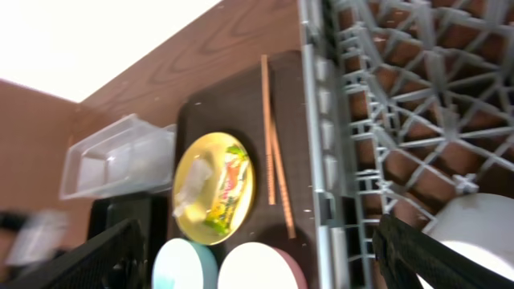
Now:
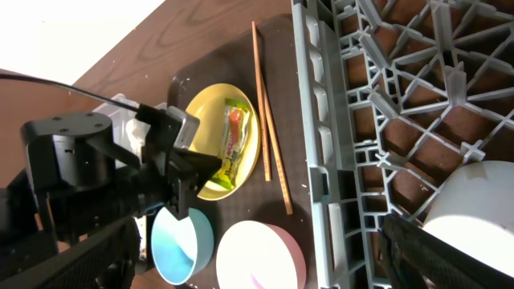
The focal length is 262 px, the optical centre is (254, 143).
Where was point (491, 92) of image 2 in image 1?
[480, 131]
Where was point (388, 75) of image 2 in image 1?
[389, 111]
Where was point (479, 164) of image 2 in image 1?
[473, 196]
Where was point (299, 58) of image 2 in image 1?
[308, 91]
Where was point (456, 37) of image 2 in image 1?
[449, 81]
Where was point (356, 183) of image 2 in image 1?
[358, 210]
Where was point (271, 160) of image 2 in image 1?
[276, 184]
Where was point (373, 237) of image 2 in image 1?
[373, 262]
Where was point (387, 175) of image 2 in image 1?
[387, 203]
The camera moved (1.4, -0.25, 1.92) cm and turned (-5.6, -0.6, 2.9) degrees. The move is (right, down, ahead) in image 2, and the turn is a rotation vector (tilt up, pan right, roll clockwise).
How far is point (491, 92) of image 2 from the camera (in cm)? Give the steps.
Same point in image 1: (480, 131)
Lens distortion: small
Corrected for the turn = (480, 131) rotated by (5.6, 0.6, -2.9) degrees = (486, 93)
Disparity in x = 486 − 491 = -5 px, too small to triangulate
Depth by eye ≈ 21.7 cm
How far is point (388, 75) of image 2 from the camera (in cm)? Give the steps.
Same point in image 1: (389, 111)
Lens distortion: small
Corrected for the turn = (389, 111) rotated by (5.6, 0.6, -2.9) degrees = (393, 77)
Disparity in x = 393 − 388 = 5 px, too small to triangulate
Depth by eye ≈ 27.2 cm
